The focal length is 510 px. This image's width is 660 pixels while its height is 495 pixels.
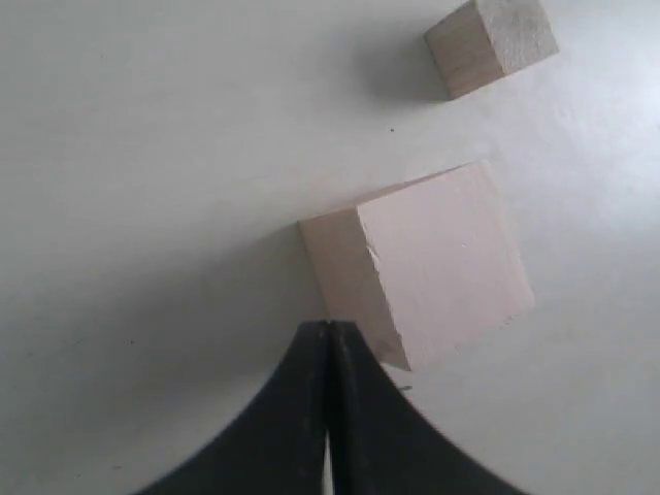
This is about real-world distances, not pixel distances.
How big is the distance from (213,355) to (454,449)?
0.220 meters

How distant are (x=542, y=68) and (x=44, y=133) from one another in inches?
13.00

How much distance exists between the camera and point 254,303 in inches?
11.12

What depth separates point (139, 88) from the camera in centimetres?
26.7

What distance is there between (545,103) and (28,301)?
1.156ft

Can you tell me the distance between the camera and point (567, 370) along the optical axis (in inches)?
14.37

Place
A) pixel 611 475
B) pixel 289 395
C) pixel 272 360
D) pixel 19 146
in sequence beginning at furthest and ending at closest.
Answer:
1. pixel 611 475
2. pixel 272 360
3. pixel 19 146
4. pixel 289 395

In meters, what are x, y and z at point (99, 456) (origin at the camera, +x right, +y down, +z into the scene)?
(-0.111, 0.112, 0.249)

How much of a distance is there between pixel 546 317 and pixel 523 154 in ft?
0.383

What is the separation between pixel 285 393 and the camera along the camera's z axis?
84 mm

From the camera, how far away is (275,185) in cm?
29.2

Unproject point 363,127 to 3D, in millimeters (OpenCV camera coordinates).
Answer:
(22, -61, 316)

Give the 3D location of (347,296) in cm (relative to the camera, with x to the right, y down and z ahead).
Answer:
(1.0, 3.7, 26.4)

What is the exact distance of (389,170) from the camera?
32.1 centimetres

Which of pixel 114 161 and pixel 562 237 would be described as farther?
pixel 562 237

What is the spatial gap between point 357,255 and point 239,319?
0.276 ft

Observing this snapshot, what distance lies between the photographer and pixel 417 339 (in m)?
0.230

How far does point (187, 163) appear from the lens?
0.274 meters

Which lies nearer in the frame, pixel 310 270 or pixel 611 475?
pixel 310 270

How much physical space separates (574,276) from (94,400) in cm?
32.4

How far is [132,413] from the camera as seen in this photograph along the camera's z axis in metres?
0.255

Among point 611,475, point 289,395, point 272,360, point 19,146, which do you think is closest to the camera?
point 289,395
